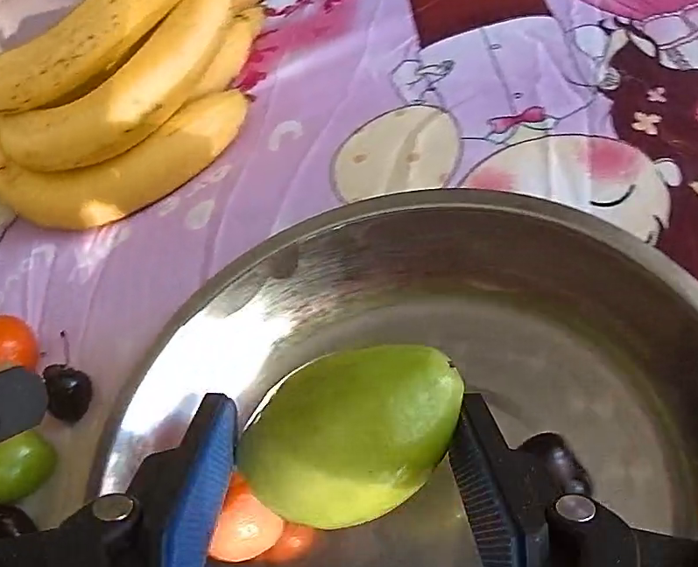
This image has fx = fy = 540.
what depth is the point at x=582, y=345 at
[cm] Reply in plain English.
The point at x=582, y=345 sits about 17.5 cm away.
Compute the depth of the point at x=442, y=236 in camera coordinates. [cm] Reply in plain English.
The depth is 18.9 cm.
Could you check if the point at x=601, y=556 is closer to the camera than 4.1 cm? Write 1 for yes and 0 for no.
0
What's the camera depth reading for the point at x=529, y=328? [cm] Reply in plain English.
18.5 cm from the camera.
Work out how far the point at x=464, y=337 is from the camera's viewpoint. [cm] Reply in plain English.
Looks like 19.2 cm.
Estimate the camera's range to the point at x=326, y=305. [cm] Reply in plain English.
Close to 20.7 cm.
Measure how far the point at x=601, y=556 and the point at x=464, y=337 are from each other. [cm] Reply in plain English.
Roughly 12.9 cm.
